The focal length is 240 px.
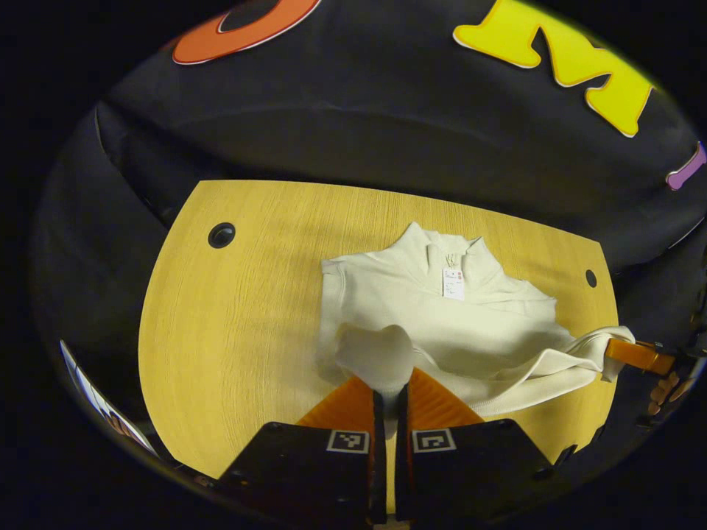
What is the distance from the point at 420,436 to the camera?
5.5 cm

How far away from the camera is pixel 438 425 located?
0.063 meters

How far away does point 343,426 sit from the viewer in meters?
0.068

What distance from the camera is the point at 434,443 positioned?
0.050 m

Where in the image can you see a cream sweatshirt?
[430, 309]

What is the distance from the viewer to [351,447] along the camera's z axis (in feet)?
0.175

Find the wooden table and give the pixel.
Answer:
[233,331]

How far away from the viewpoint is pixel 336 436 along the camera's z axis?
59 mm
